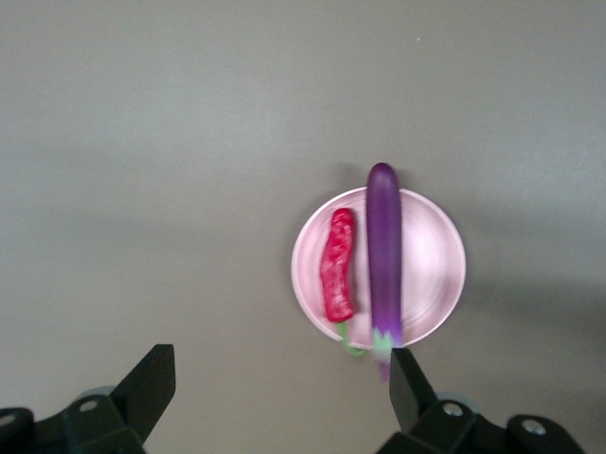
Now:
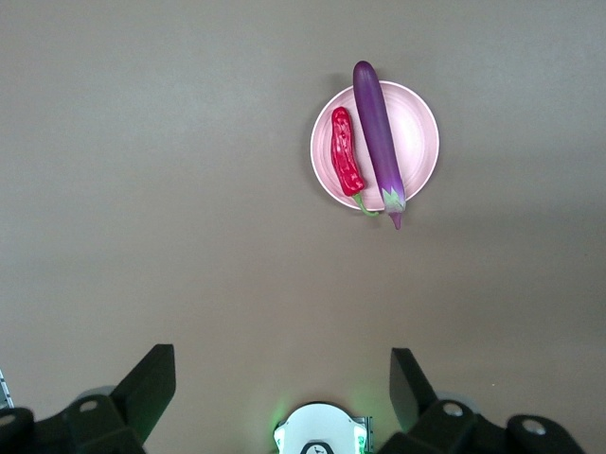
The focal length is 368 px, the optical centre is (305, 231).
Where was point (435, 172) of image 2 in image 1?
[451, 316]
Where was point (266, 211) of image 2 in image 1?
[226, 307]
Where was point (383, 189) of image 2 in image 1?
[376, 328]
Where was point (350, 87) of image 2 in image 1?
[363, 188]
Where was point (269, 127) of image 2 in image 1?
[252, 208]
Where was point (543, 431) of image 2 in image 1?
on the gripper
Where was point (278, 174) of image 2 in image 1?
[251, 267]
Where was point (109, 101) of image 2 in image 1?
[69, 132]
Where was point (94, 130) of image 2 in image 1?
[44, 161]
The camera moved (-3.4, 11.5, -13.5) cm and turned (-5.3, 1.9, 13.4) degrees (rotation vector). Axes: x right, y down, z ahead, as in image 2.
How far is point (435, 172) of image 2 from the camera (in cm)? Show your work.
Same point in image 1: (451, 316)
Lens distortion: small
Without the rotation = (451, 316) rotated by (5.3, -1.9, -13.4) degrees = (447, 247)
Disparity in y = 247 - 172 = 75 px
Pixels from centre = 247 - 231 = 16 px
Depth = (focal length × move down - pixels from centre × move ahead) / disparity = (368 × 11.5 - 16 × (-13.5)) / 75 = (4232 - (-216)) / 75 = 4448 / 75 = 59.3 cm
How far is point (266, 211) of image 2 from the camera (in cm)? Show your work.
Same point in image 1: (226, 307)
Lens distortion: small
Without the rotation = (226, 307) rotated by (5.3, -1.9, -13.4) degrees = (230, 290)
Disparity in y = 290 - 211 = 79 px
Pixels from centre = 290 - 231 = 59 px
Depth = (focal length × move down - pixels from centre × move ahead) / disparity = (368 × 11.5 - 59 × (-13.5)) / 79 = (4232 - (-796.5)) / 79 = 5028.5 / 79 = 63.7 cm
